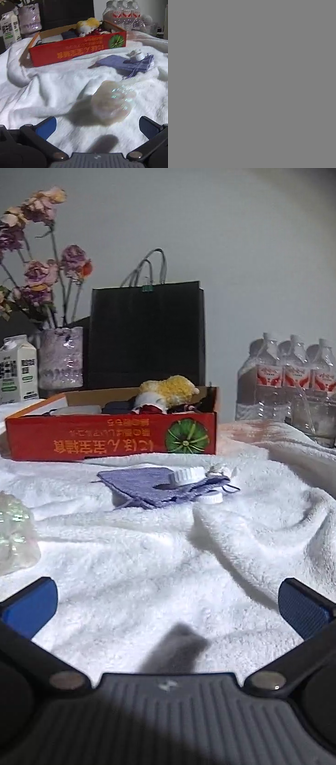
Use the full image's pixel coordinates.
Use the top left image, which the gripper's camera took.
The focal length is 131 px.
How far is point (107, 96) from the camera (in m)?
0.174
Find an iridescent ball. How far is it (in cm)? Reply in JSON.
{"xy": [111, 101], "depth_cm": 17.1}
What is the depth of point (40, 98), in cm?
25.4
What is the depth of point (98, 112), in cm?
18.0
